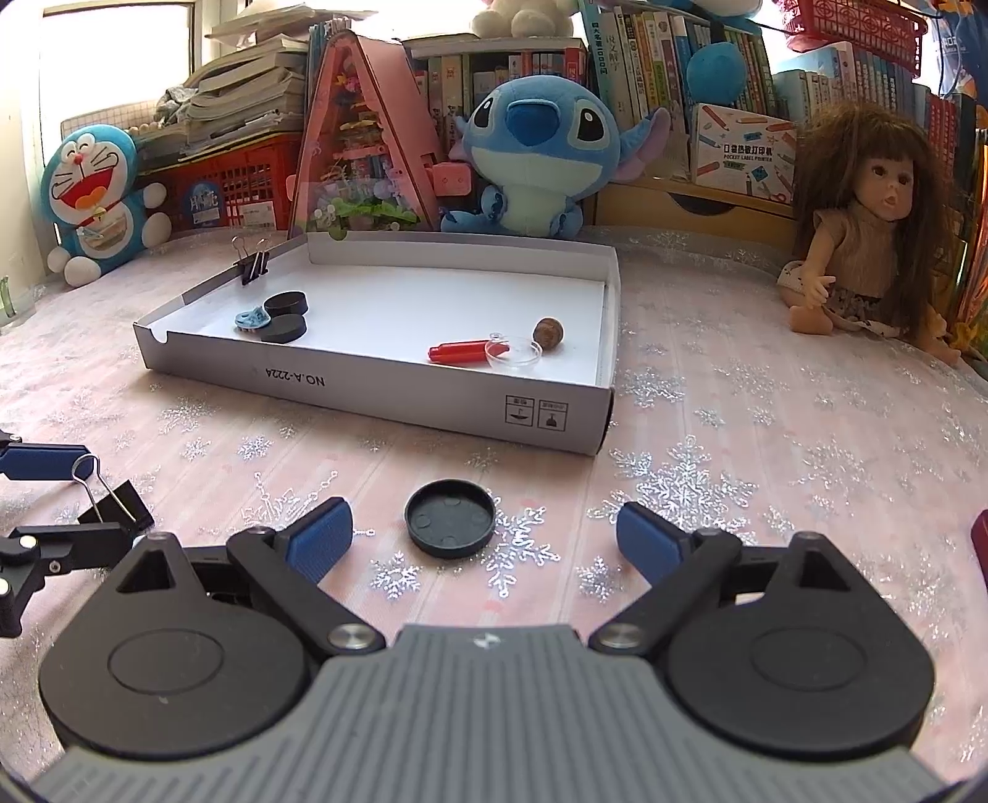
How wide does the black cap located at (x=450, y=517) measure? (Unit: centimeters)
3.4 centimeters.
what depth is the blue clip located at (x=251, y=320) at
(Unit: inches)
11.7 inches.
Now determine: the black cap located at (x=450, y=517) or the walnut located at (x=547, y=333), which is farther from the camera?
The walnut.
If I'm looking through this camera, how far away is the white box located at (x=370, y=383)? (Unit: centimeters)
21.0 centimeters.
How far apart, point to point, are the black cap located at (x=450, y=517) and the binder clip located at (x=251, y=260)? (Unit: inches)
12.3 inches.
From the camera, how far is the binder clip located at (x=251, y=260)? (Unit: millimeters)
353 millimeters.
